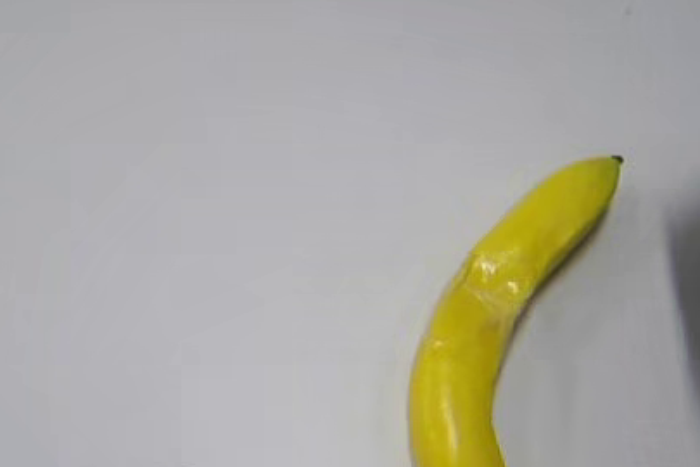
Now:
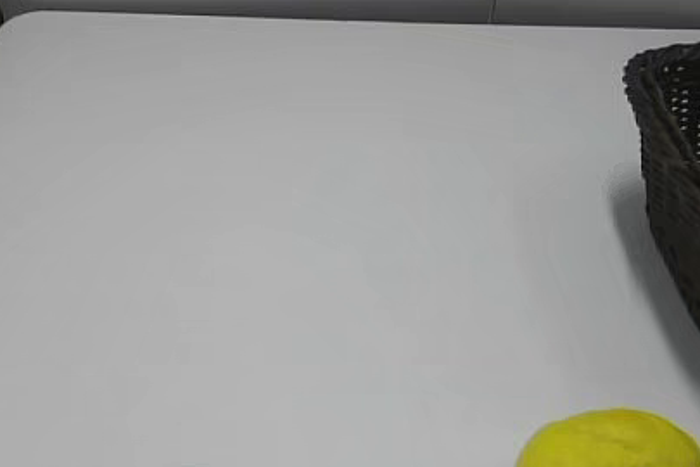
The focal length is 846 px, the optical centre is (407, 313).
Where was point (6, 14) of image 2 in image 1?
out of view
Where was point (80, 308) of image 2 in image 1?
out of view
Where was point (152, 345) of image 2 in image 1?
out of view
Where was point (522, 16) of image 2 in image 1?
out of view
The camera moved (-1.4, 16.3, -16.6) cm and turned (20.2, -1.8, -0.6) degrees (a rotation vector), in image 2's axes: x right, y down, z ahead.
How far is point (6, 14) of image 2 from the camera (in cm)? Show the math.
In image 1: out of view, so can't triangulate
Estimated depth ≈ 72.8 cm
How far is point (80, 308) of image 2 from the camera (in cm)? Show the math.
In image 1: out of view, so can't triangulate
Estimated depth ≈ 48.7 cm
